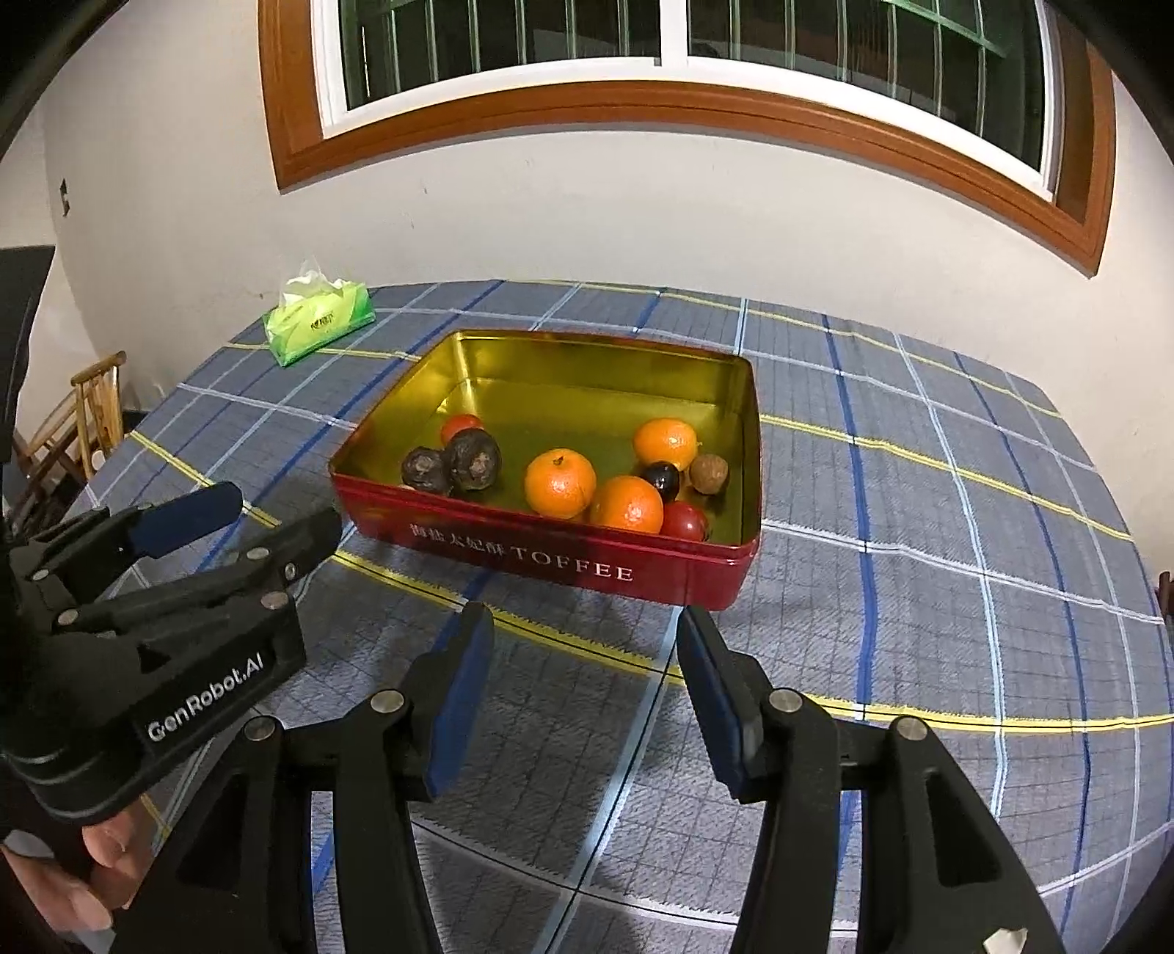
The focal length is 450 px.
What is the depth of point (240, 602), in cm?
7.7
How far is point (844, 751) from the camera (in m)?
0.06
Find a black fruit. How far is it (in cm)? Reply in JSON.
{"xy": [470, 455], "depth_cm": 25.9}
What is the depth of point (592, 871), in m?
0.13
